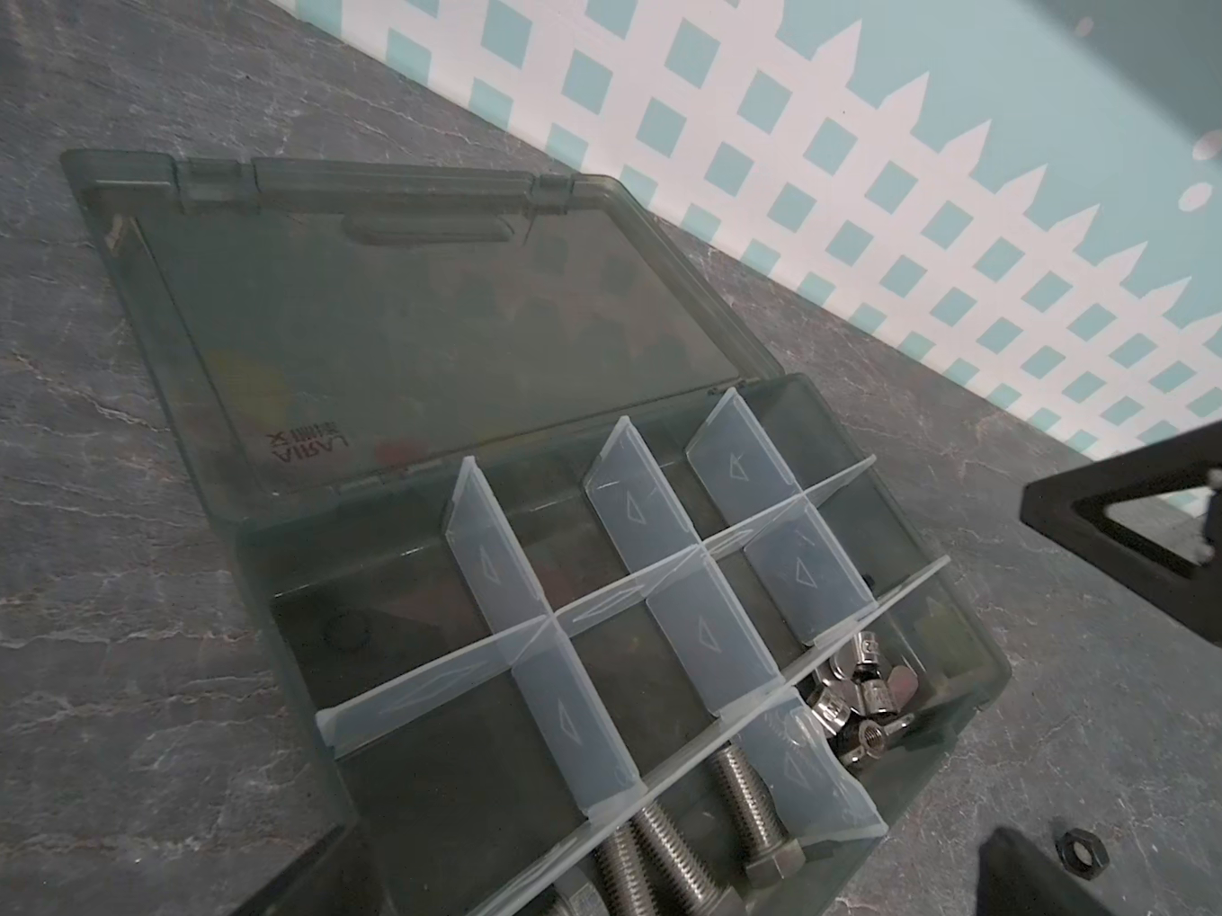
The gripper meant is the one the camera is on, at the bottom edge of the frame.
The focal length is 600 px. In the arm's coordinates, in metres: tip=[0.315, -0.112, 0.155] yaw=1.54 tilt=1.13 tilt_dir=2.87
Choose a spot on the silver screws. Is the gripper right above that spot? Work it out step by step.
Silver screws: at (679, 866)
Going straight down, the gripper lands at: (509, 912)
Error right in the image ≈ 0.071 m
Error up in the image ≈ 0.017 m
Image right, in the arm's axes = (cos(yaw), sin(yaw)) = (cos(1.54), sin(1.54)) = (0.031, 1.000)
Image up, in the arm's axes = (-sin(yaw), cos(yaw)) = (-1.000, 0.031)
Move = error right · image right + error up · image up = 0.071 · (0.031, 1.000) + 0.017 · (-1.000, 0.031) = (-0.015, 0.072) m
New position = tip + move = (0.315, -0.112) + (-0.015, 0.072) = (0.300, -0.040) m
Distance to move = √((-0.015)² + 0.072²) = 0.074 m
Lined up (within 0.02 m)? 0.074 ≥ 0.02, so no
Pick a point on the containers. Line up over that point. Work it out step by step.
Containers: at (542, 654)
Going straight down, the gripper lands at: (509, 912)
Error right in the image ≈ 0.005 m
Error up in the image ≈ 0.075 m
Image right, in the arm's axes = (cos(yaw), sin(yaw)) = (cos(1.54), sin(1.54)) = (0.031, 1.000)
Image up, in the arm's axes = (-sin(yaw), cos(yaw)) = (-1.000, 0.031)
Move = error right · image right + error up · image up = 0.005 · (0.031, 1.000) + 0.075 · (-1.000, 0.031) = (-0.075, 0.007) m
New position = tip + move = (0.315, -0.112) + (-0.075, 0.007) = (0.240, -0.105) m
Distance to move = √((-0.075)² + 0.007²) = 0.075 m
Lined up to begin with (within 0.02 m)? 0.075 ≥ 0.02, so no
